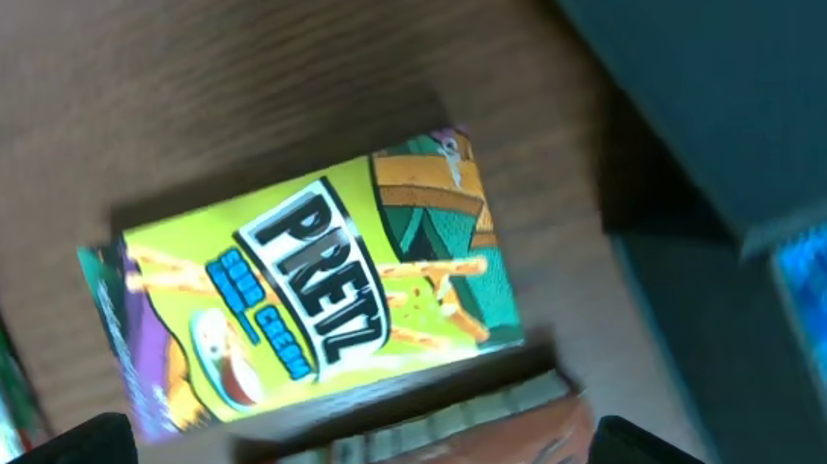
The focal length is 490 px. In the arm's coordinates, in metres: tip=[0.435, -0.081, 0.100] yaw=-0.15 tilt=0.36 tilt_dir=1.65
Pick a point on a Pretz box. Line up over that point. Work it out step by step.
Pretz box: pixel (308, 281)
Where the gripper would land: (374, 338)
Offset right in the picture ≈ -0.024 m
Offset up in the picture ≈ 0.020 m
Picture right, in the arm's axes = (cos(yaw), sin(yaw)) = (cos(-0.15), sin(-0.15)) = (0.989, -0.149)
Picture up, in the arm's axes = (-sin(yaw), cos(yaw)) = (0.149, 0.989)
Move = offset right * picture right + offset up * picture up = -0.024 * (0.989, -0.149) + 0.020 * (0.149, 0.989) = (-0.021, 0.023) m
New position = tip + move = (0.435, -0.081) + (-0.021, 0.023) = (0.414, -0.058) m
Length of the move = sqrt((-0.021)^2 + 0.023^2) = 0.031 m
Lined up before the move (within 0.02 m)? 0.031 >= 0.02, so no
